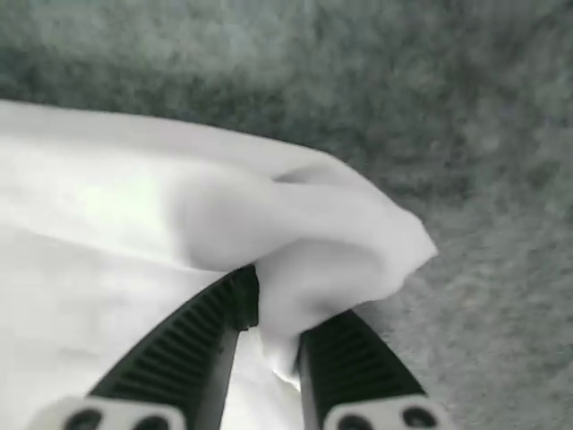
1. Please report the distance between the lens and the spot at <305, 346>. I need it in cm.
About 10.0 cm.
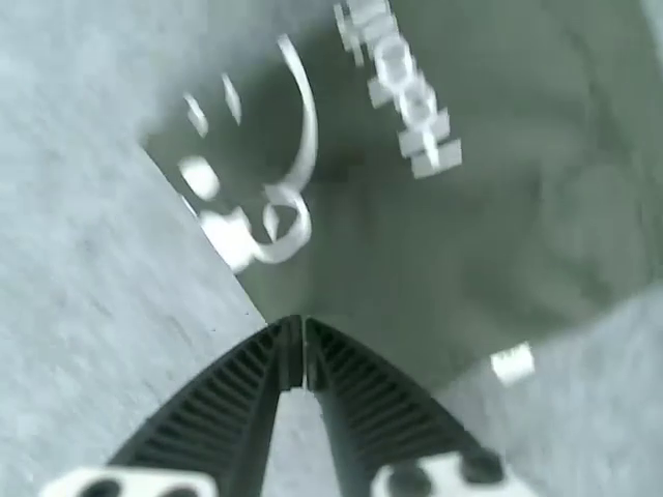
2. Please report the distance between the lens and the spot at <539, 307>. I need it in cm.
About 20.8 cm.
